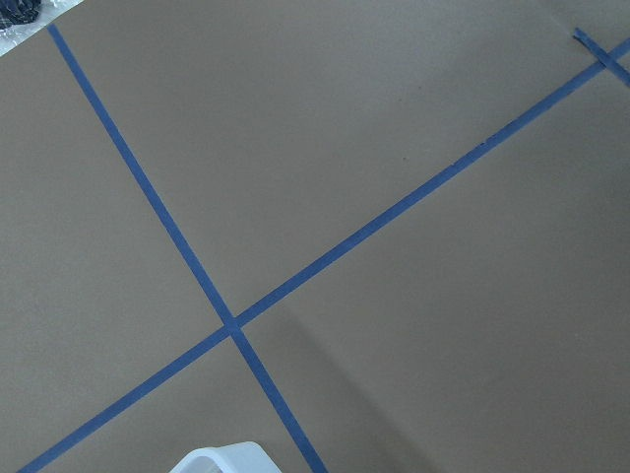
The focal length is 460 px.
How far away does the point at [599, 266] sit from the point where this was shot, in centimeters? 35.8 cm
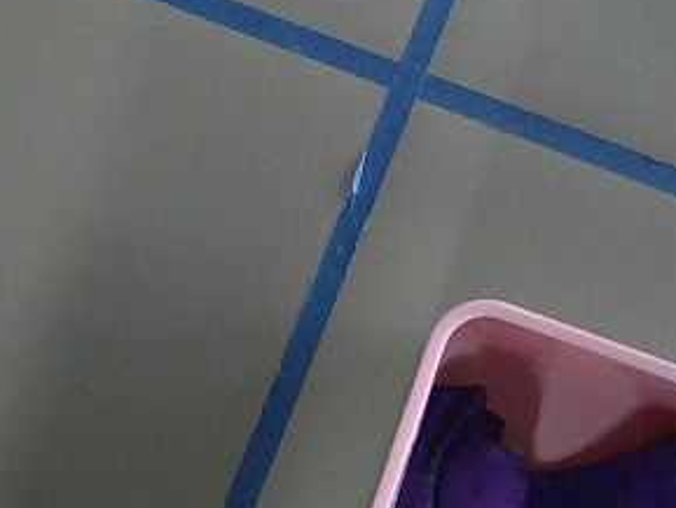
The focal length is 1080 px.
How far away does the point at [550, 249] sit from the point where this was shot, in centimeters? 37.3 cm
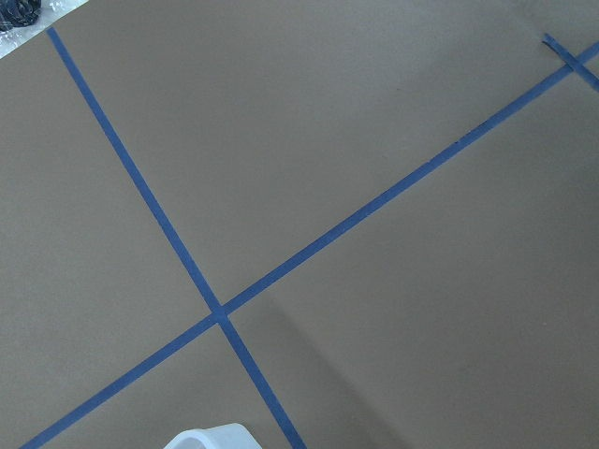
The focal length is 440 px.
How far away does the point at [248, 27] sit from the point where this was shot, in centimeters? 46.5 cm
